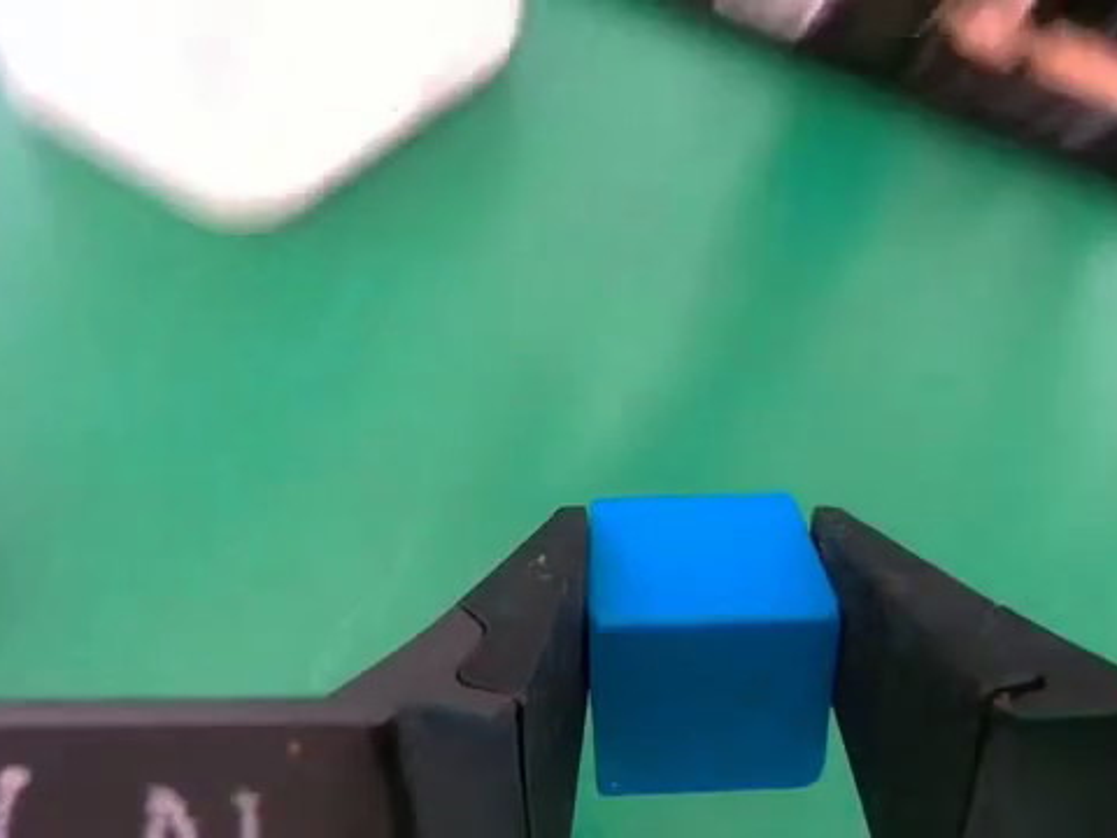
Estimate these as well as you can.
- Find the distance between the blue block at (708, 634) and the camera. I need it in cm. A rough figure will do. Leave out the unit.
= 9
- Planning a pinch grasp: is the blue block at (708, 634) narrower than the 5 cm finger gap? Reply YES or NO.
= YES.
